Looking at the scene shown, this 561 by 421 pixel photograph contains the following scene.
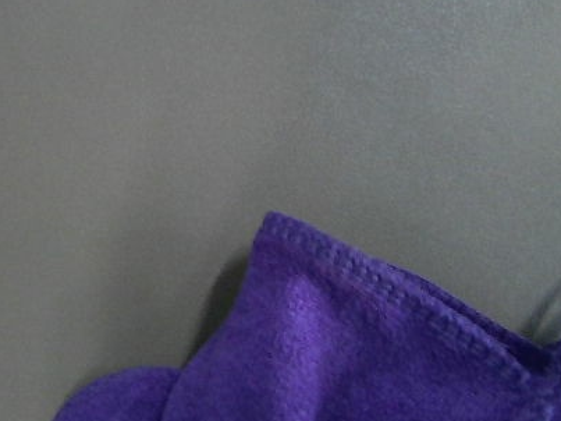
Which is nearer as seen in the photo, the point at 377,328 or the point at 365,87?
the point at 377,328

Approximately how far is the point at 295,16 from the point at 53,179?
0.084 m

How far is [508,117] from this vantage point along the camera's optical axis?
0.626 ft

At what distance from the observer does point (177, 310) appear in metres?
0.174

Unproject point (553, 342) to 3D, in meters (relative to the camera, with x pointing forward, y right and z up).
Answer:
(0.184, 0.076, -0.037)

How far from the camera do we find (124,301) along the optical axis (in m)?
0.173

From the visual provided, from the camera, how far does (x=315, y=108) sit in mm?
185

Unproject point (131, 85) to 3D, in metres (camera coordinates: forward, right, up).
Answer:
(0.180, -0.042, 0.035)

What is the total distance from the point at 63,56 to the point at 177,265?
68 mm

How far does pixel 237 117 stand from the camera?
18.2 centimetres

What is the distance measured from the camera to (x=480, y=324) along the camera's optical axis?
179mm

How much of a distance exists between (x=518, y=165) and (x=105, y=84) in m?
0.121

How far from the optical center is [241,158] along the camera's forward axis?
18.1 centimetres

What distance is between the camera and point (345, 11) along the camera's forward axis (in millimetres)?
190

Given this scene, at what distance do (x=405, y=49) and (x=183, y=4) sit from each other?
6.6 centimetres

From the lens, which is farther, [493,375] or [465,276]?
[465,276]

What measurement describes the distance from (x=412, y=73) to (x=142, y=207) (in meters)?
0.087

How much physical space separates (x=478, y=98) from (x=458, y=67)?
0.011 m

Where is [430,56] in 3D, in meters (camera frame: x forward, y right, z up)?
(0.191, 0.044, 0.045)

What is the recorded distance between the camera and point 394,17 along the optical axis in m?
0.191

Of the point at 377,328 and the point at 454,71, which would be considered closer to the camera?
the point at 377,328
